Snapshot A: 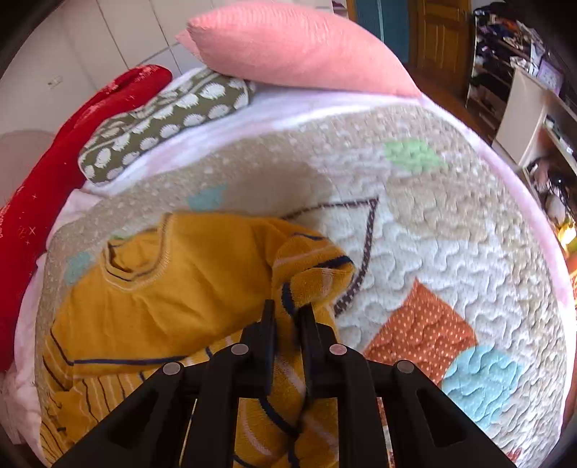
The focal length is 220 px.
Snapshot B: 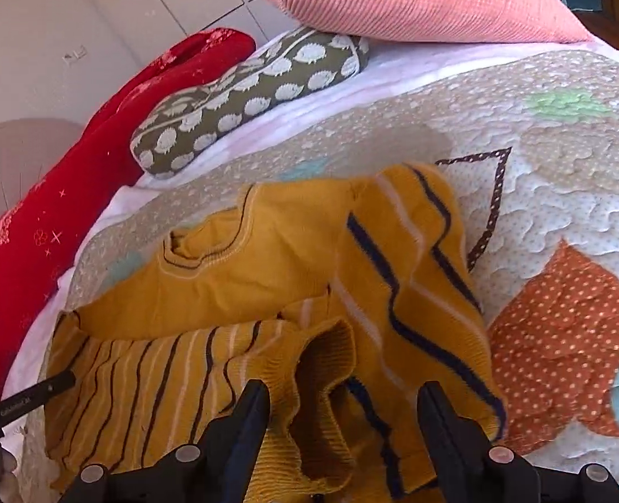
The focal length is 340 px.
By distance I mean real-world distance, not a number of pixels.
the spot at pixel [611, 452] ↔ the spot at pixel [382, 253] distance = 14.6 cm
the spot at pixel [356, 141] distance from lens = 30.6 cm
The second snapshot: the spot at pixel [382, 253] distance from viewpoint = 17.1 cm
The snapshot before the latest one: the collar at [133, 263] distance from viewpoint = 20.4 cm
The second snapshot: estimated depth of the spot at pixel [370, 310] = 15.8 cm
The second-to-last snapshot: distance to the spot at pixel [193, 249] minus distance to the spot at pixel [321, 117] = -10.7 cm
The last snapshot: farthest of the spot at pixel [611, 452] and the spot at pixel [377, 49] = the spot at pixel [377, 49]
